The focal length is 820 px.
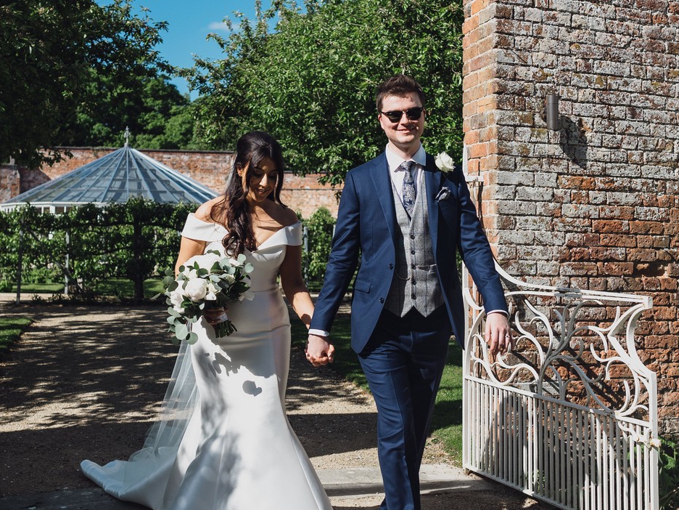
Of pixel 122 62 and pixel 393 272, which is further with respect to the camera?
pixel 122 62

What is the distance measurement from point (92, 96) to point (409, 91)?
11111 mm

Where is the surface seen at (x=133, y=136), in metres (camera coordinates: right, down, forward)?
(-12.98, -7.50, 53.60)

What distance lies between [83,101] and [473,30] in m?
8.96

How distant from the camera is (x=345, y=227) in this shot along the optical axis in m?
3.91

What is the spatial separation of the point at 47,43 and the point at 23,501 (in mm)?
7867

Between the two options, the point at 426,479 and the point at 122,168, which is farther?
the point at 122,168

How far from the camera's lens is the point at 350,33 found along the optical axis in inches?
534

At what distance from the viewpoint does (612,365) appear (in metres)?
6.04

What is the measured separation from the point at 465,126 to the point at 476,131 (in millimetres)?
130

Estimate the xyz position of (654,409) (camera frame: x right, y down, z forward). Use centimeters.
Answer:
(154, 75, 392)

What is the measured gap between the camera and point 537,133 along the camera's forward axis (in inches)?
227

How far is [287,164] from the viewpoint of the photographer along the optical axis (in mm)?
16427

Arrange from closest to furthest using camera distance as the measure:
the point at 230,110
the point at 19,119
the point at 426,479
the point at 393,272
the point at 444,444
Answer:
the point at 393,272
the point at 426,479
the point at 444,444
the point at 19,119
the point at 230,110

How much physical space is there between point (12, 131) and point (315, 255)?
9.92 meters

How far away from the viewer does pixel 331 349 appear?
152 inches

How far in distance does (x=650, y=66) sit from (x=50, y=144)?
33.7ft

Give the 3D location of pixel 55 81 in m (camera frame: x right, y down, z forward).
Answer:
(-3.89, -2.39, 11.76)

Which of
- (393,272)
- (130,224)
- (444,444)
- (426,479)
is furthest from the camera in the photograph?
(130,224)

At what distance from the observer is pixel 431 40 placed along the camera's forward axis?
1183cm

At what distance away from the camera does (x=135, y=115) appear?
54.9 metres

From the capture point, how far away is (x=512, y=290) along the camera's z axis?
17.8ft

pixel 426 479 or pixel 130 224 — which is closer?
pixel 426 479
